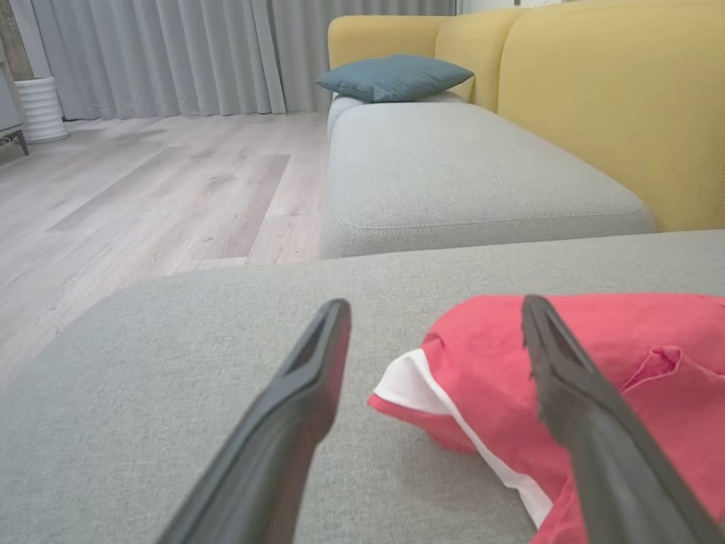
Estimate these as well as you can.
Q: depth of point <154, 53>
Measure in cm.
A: ~345.2 centimeters
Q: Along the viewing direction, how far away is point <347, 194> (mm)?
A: ~762 millimeters
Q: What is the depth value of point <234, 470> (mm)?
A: ~65 millimeters
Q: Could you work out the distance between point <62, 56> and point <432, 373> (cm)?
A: ~422.8 centimeters
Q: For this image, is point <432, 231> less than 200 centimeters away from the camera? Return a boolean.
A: true
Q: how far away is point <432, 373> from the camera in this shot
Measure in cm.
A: ~21.6 centimeters
